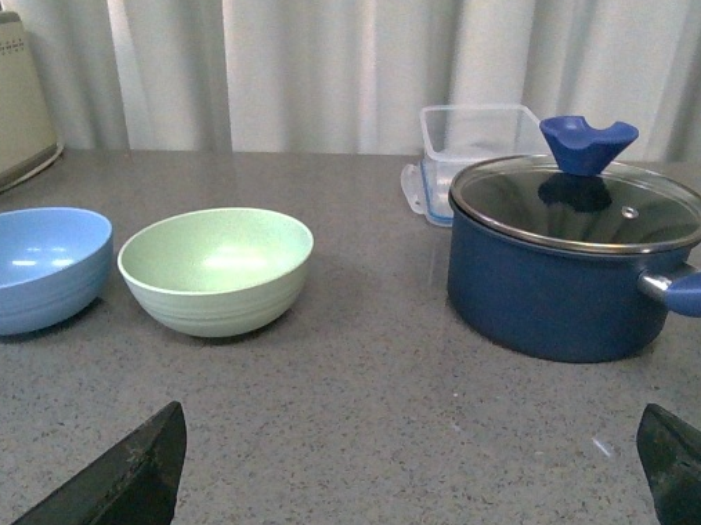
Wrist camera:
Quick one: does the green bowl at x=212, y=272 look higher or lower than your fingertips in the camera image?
higher

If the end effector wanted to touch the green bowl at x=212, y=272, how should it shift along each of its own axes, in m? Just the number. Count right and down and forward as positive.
-0.126, 0.140, 0.320

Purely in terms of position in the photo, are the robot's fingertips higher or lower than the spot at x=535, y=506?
higher

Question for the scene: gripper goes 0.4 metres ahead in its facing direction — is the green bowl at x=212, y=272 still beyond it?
no

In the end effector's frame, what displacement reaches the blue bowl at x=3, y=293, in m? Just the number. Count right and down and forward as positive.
-0.231, 0.102, 0.221

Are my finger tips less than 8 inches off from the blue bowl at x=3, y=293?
no

